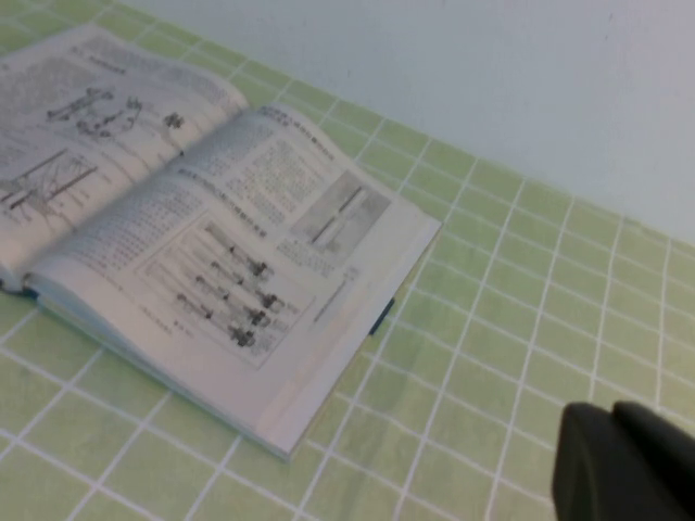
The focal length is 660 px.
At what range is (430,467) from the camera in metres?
0.392

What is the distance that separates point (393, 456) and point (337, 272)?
0.463ft

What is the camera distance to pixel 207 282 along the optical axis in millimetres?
418

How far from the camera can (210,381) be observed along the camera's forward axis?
383 mm

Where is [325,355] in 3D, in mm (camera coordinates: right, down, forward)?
(-13, 52, 424)

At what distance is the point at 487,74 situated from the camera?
57.2cm

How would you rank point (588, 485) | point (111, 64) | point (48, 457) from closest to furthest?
point (588, 485) < point (48, 457) < point (111, 64)

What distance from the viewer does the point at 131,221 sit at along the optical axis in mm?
416

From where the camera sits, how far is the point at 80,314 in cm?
37.2

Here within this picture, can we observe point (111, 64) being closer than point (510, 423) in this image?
No

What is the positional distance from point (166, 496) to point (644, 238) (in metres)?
0.479

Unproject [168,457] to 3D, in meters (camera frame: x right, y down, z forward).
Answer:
(-0.094, 0.098, 0.355)

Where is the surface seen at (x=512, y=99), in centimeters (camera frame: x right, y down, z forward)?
(14.6, -15.4, 58.0)

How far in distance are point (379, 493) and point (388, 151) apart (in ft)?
1.082

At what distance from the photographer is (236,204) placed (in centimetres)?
46.3

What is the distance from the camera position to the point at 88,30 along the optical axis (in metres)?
0.576

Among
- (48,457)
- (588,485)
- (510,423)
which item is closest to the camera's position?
(588,485)

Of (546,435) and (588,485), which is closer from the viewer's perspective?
(588,485)

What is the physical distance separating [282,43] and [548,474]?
44.1 cm

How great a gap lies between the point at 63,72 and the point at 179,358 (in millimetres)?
283

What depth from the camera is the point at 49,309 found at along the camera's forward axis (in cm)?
39.7

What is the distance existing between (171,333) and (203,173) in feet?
0.437

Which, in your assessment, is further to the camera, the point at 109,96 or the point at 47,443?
the point at 109,96
